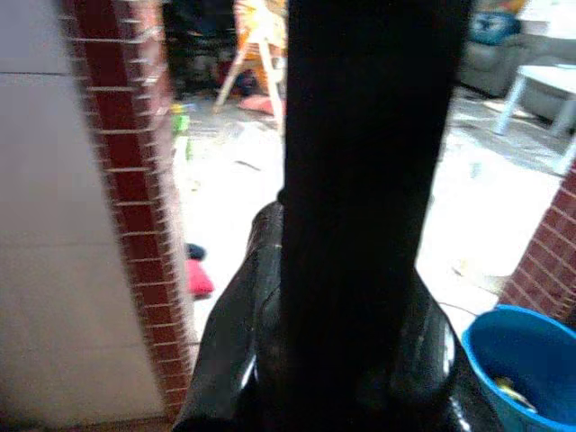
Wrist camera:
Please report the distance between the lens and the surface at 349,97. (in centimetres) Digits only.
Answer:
4.9
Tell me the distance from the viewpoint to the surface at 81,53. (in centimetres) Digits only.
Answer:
39.9
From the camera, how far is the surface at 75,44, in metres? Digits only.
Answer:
0.394
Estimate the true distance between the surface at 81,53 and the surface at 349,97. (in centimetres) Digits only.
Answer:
44.9
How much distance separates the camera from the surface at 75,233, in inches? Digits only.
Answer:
20.7
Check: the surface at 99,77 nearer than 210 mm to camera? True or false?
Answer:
false
